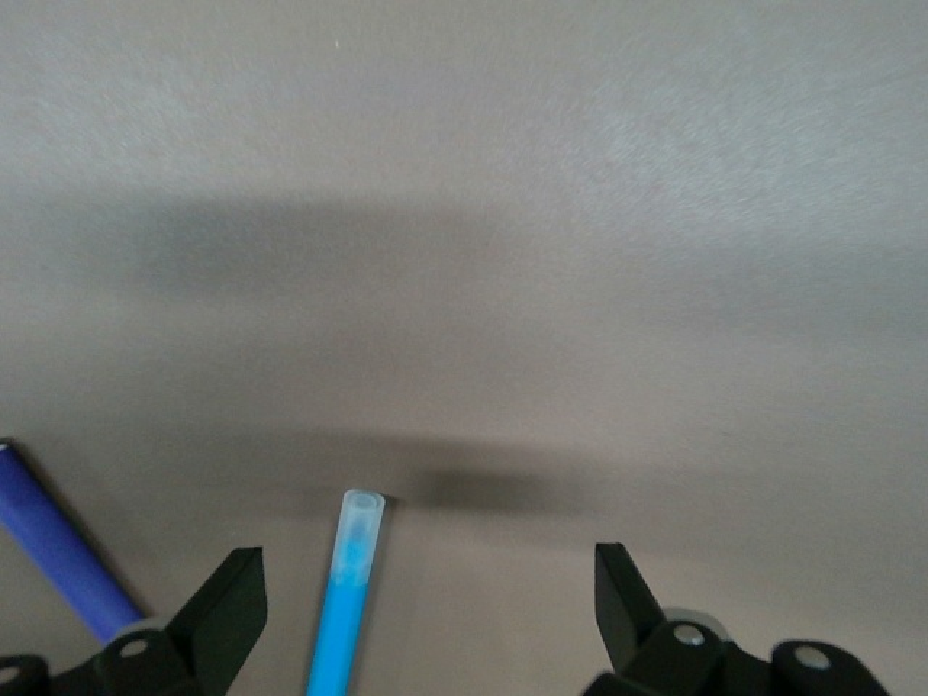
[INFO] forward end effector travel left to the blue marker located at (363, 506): 4.7cm
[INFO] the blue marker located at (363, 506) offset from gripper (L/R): left 2.8cm
